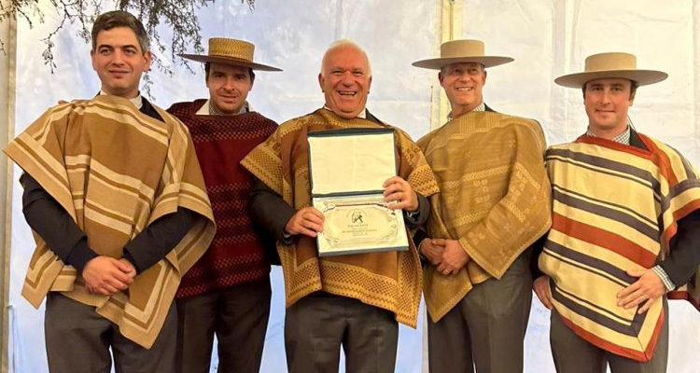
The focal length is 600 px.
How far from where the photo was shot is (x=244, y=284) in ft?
8.16

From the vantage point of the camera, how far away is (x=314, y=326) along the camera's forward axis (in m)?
2.17

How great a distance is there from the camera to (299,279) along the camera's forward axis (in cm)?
216

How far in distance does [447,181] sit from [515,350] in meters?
0.71

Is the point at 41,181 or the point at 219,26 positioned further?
the point at 219,26

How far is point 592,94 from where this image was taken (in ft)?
7.84

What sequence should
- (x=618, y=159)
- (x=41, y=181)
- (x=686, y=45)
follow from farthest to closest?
(x=686, y=45)
(x=618, y=159)
(x=41, y=181)

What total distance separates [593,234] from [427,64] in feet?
3.35

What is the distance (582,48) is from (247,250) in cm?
212

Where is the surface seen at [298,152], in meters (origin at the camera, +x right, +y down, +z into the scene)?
(-0.20, -0.13, 2.29)

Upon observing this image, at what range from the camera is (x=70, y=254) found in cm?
186

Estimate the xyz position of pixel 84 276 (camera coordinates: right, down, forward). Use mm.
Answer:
(-824, 279, 1860)

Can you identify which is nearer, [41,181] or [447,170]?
[41,181]

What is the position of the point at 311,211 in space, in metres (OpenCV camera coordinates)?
(-0.14, 0.09, 2.10)

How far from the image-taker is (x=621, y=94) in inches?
92.4

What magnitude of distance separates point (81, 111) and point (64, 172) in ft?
0.73

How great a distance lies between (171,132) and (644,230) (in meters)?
1.74

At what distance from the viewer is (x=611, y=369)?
2.21m

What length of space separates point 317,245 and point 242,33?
5.57ft

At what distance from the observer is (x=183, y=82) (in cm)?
330

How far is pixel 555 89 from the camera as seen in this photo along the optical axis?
3.29 m

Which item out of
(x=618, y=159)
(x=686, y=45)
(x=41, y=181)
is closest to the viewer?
(x=41, y=181)

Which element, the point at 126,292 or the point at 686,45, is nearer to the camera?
the point at 126,292
